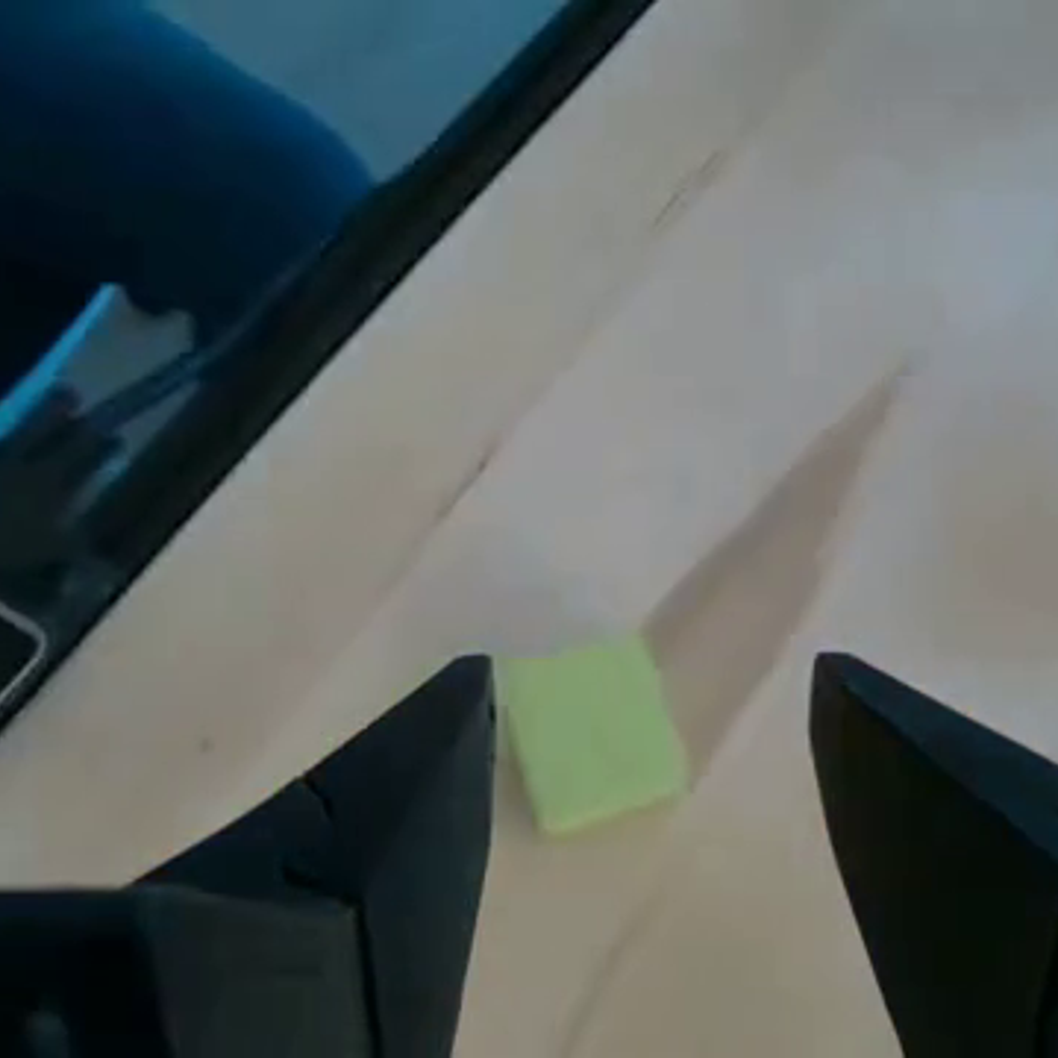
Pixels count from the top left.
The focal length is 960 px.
Side to side, the width of the light green cube is about 3.0cm.
The distance from the camera to the light green cube is 17.8cm.
